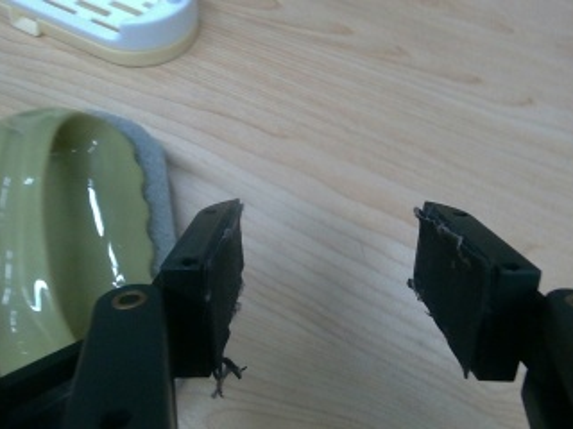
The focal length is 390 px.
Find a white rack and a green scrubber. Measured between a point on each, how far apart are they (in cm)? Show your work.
White rack: at (117, 22), depth ≈ 21.1 cm
Green scrubber: at (56, 242), depth ≈ 12.5 cm
Gap in the image plane ≈ 11.6 cm
Depth gap = 21.1 − 12.5 = 8.6 cm
Straight-line distance = √(gap in the image plane² + depth gap²) = √(11.6² + 8.6²) = 14.4 cm
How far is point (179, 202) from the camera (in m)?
0.183
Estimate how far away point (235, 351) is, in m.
0.156
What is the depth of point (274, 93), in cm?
21.7
